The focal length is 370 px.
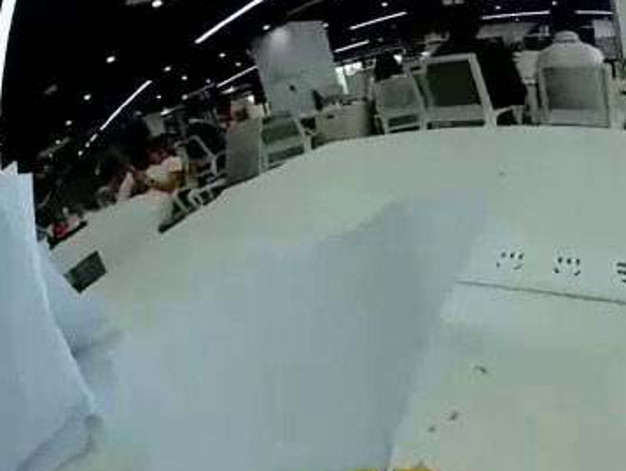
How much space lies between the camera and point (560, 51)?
1.607 m

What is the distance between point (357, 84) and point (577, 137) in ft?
19.702

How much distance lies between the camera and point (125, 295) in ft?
1.481

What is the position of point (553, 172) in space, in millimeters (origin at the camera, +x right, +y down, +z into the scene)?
(281, -89, 372)

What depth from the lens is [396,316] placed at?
21.9 centimetres

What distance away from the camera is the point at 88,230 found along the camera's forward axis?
1788 mm

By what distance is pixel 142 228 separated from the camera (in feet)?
6.673

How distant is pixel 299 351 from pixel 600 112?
223.7 cm

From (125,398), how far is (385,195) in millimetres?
355

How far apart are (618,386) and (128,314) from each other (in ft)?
1.462

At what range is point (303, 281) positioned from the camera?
0.305m

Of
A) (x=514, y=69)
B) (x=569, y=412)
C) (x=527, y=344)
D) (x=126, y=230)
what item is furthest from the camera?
(x=126, y=230)

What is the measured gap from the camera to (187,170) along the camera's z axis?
3.101 m

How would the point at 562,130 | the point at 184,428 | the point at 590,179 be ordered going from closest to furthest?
the point at 184,428 → the point at 590,179 → the point at 562,130

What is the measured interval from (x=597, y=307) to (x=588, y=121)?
6.940 feet

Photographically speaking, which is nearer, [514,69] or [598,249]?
[598,249]

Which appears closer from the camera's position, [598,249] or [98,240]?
[598,249]

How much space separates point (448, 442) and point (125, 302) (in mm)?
426

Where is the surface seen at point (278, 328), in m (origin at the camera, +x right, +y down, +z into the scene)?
(-0.025, 0.064, 0.251)

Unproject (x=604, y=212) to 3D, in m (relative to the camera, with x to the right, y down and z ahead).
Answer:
(0.252, -0.033, 0.252)

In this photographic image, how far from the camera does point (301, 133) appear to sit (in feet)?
11.237

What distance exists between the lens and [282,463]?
14.5 cm

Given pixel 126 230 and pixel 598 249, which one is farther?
pixel 126 230
